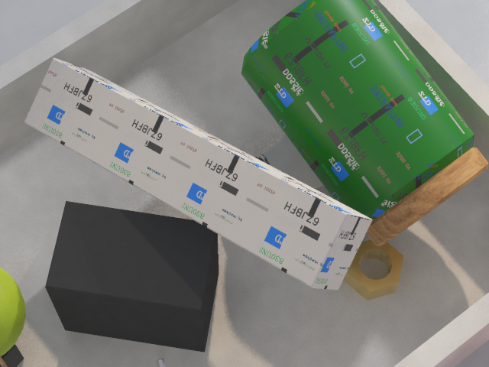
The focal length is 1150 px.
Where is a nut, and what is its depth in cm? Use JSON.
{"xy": [373, 285], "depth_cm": 70.1}
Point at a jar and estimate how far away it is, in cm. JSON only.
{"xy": [363, 112], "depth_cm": 63.5}
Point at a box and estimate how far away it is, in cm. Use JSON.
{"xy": [134, 276], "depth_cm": 63.2}
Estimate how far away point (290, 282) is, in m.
0.719
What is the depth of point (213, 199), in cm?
61.6
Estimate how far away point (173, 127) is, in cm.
63.1
